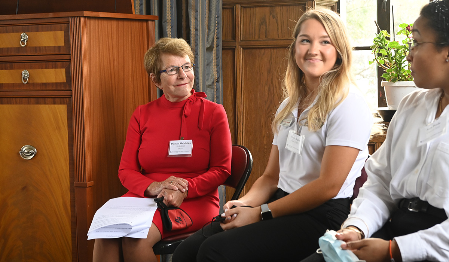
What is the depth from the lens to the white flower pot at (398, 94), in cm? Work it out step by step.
Opposite edges: (384, 88), (419, 88)
Physical span parallel to the image plane ≈ 20.1 cm
Span in pixels = 419 - 384 = 35 px
Focal length ≈ 380 px
Distance = focal length * physical span / span in pixels = 380 * 20.1 / 35 = 218.2 cm
